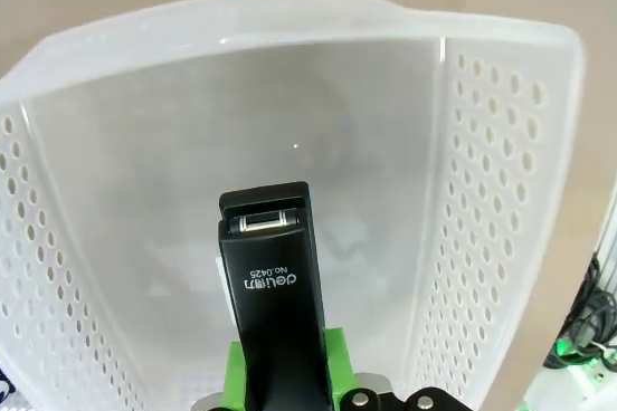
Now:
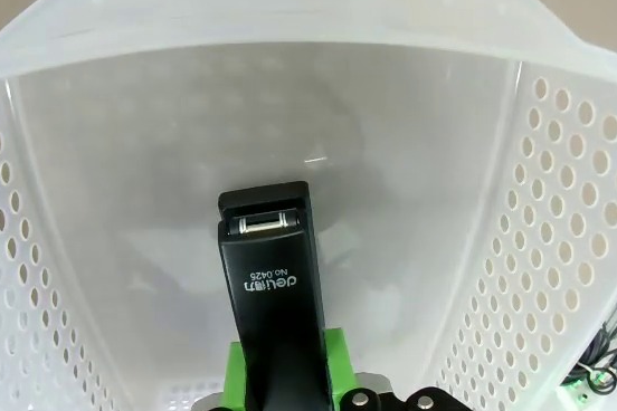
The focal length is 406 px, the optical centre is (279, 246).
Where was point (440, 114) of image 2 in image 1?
[374, 96]
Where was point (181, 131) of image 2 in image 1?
[159, 131]
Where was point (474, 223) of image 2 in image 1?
[427, 192]
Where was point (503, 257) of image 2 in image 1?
[454, 220]
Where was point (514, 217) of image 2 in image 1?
[458, 182]
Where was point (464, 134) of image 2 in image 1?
[400, 112]
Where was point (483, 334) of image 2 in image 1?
[448, 295]
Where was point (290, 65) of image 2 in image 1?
[237, 70]
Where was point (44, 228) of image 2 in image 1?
[58, 218]
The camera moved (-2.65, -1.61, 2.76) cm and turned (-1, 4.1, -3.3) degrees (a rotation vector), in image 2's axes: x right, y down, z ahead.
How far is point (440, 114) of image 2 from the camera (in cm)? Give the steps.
Same point in image 1: (374, 96)
Lens distortion: too large to triangulate
Depth ~ 13.5 cm
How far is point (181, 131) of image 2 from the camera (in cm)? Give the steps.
Same point in image 1: (159, 131)
Lens distortion: too large to triangulate
Depth ~ 13.0 cm
